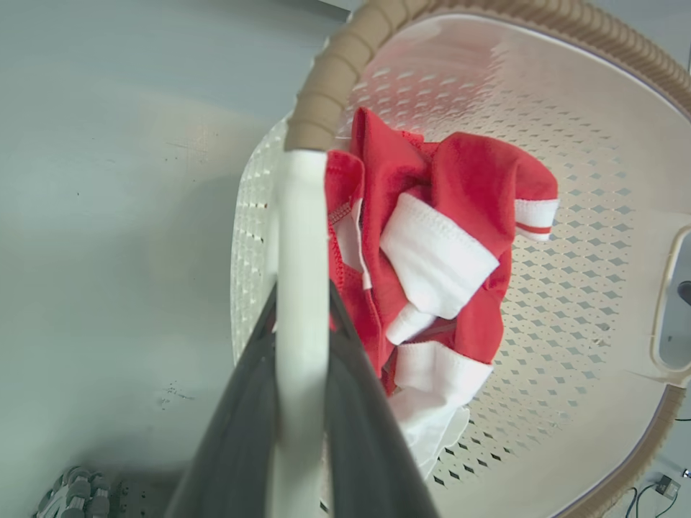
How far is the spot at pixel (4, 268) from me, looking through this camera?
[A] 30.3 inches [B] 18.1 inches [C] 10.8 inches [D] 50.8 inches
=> [C] 10.8 inches
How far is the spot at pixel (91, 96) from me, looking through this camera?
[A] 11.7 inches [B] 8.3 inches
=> [A] 11.7 inches
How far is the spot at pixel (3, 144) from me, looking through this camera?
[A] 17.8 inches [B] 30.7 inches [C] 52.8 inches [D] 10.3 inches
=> [D] 10.3 inches
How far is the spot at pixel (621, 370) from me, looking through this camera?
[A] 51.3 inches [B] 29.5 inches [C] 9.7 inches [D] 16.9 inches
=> [C] 9.7 inches
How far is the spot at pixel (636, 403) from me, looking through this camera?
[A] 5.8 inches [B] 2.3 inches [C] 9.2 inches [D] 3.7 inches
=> [C] 9.2 inches
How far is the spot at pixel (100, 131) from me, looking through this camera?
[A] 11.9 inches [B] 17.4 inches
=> [A] 11.9 inches
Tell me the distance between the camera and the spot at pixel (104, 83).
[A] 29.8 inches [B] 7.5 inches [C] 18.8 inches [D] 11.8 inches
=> [D] 11.8 inches
